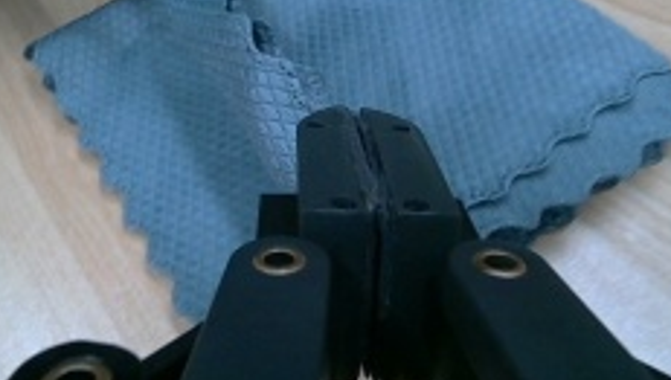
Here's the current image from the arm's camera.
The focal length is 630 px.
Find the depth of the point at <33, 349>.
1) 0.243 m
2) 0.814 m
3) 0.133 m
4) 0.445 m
3
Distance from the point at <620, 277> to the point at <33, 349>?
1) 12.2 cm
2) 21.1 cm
1
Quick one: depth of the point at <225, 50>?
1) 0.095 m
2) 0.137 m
2
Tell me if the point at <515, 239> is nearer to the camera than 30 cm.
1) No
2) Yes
2
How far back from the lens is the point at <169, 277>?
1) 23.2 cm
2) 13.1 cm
2
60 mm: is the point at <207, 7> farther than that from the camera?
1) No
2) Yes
2
